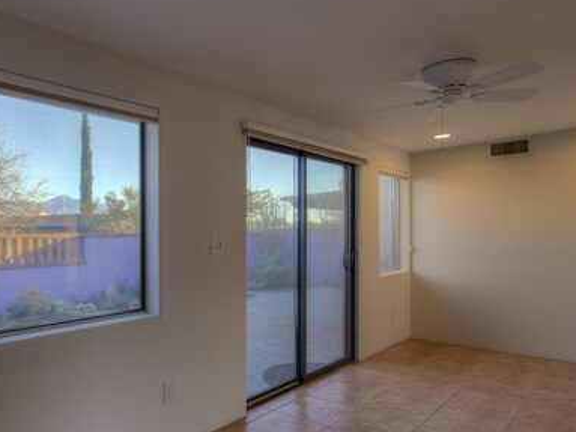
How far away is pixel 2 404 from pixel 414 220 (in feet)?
16.1

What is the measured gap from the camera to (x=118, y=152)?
249 cm

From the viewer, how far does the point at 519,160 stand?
5.06 metres

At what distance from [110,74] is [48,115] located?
0.41m

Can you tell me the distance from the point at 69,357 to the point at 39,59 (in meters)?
1.50

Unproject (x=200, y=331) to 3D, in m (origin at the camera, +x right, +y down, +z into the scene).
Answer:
(-0.59, 0.77, 2.84)

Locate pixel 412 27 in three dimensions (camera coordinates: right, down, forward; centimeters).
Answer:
(59, -92, 227)

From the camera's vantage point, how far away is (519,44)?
2.53 metres

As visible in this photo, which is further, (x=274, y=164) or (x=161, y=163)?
(x=274, y=164)

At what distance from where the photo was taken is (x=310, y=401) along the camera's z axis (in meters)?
3.53

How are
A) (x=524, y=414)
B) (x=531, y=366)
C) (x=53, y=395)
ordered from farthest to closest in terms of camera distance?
(x=531, y=366) → (x=524, y=414) → (x=53, y=395)

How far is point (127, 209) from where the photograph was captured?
2.54m

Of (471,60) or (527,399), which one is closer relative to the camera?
(471,60)

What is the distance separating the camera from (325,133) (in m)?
4.12

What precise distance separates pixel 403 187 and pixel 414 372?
7.75ft

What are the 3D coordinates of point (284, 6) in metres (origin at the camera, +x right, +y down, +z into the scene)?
(-0.03, -0.93, 2.00)

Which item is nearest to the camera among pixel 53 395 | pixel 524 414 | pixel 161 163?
pixel 53 395

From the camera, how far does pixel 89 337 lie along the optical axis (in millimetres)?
2184

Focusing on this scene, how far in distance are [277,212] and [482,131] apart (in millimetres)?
2387

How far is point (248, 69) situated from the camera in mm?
2732

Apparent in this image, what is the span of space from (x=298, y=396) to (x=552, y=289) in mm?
2991

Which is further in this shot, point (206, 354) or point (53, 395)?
point (206, 354)

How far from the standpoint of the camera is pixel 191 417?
2.76m
